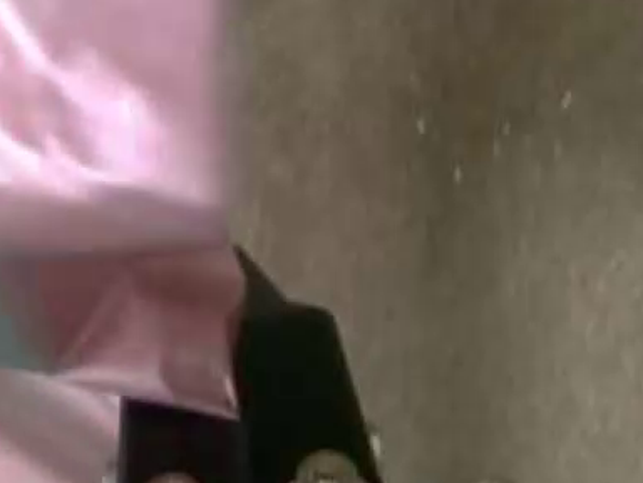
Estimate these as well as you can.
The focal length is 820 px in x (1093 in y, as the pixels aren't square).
Is the separation between the surface at (514, 220) and the camera under 31 cm? -> No
How distant is the surface at (344, 242) from the surface at (514, 220)? -> Roughly 11.2 cm.
Would you say the surface at (543, 76) sits under 20 cm away from the camera? -> No
please estimate depth for the surface at (370, 42) -> Somewhere near 56.3 cm.
